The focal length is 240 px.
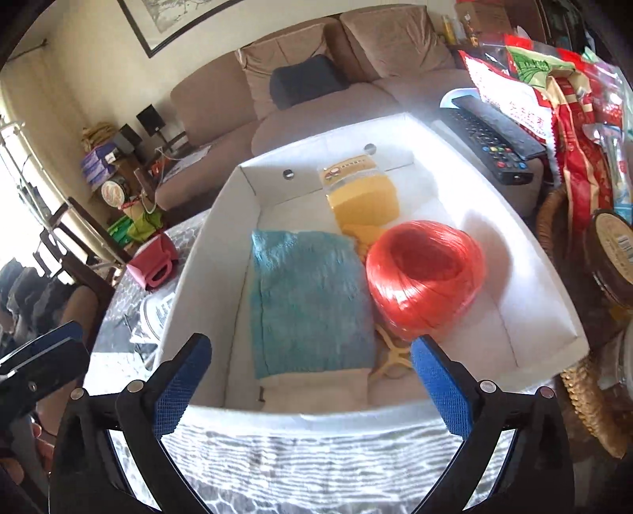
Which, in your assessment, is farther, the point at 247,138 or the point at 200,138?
the point at 200,138

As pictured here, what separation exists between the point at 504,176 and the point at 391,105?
2.701 feet

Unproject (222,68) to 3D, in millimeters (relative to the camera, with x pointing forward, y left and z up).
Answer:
(1033, 525, 1147)

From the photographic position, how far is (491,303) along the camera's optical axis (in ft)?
0.637

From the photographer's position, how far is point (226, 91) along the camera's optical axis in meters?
1.112

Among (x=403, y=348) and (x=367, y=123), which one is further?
(x=367, y=123)

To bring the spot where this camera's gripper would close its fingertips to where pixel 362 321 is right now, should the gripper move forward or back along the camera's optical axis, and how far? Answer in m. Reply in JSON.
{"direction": "forward", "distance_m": 0.080}

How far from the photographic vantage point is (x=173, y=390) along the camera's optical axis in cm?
6.9

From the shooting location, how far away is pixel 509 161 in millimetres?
159

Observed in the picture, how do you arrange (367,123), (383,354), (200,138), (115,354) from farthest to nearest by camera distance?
(200,138) > (115,354) > (367,123) > (383,354)

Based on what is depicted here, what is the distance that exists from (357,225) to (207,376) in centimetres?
24.6

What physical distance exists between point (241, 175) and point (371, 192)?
0.236m

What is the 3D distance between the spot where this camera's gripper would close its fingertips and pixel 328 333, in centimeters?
8.0

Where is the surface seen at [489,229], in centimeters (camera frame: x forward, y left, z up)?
(18.1, -16.5, 3.1)

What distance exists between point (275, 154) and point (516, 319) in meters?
0.398

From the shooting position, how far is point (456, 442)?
0.436ft

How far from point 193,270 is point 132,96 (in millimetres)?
1988

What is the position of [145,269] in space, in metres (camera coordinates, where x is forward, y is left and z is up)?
(0.408, 0.331, -0.013)

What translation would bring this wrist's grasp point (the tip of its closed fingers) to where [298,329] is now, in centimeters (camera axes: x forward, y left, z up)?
(8.1, 1.2, -2.3)

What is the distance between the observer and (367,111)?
0.789m

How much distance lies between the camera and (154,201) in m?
1.107

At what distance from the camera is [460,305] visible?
0.487ft

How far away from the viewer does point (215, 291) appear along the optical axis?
266 mm

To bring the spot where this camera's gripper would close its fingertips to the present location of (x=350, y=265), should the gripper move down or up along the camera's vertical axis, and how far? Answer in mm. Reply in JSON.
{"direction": "up", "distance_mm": 33}

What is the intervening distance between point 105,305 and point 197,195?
692 mm

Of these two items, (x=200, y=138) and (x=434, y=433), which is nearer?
(x=434, y=433)

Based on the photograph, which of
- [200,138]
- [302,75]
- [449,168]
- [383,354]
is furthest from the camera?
[200,138]
